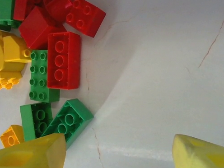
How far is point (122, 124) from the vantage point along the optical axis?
0.20 meters

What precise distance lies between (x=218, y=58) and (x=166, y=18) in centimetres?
6.1

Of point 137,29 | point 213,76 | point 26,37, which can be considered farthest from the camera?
point 26,37

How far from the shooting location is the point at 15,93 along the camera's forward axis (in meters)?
0.27

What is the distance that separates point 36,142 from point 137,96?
123 millimetres

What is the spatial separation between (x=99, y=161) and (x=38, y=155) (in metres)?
0.15

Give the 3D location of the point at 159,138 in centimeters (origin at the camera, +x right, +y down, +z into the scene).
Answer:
(4.8, 5.5, 17.9)

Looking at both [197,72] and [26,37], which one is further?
[26,37]

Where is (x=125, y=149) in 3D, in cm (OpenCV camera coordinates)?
(1.5, 7.2, 19.6)

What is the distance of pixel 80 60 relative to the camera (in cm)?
21.5

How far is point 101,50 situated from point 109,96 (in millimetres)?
53

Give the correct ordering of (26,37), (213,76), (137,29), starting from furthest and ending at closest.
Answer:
(26,37) → (137,29) → (213,76)

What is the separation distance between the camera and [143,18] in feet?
0.59

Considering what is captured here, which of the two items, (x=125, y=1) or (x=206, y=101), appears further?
(x=125, y=1)

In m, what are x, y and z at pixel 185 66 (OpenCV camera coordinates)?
(0.070, -0.016, 0.166)

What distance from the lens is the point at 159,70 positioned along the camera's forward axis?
17.6cm

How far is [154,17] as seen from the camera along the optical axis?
0.577 ft

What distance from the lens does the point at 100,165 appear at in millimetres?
210

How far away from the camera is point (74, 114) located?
0.20 meters

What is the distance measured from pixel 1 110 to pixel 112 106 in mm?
193

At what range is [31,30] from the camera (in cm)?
20.5

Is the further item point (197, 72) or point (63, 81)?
point (63, 81)

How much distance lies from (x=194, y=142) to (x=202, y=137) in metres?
0.10
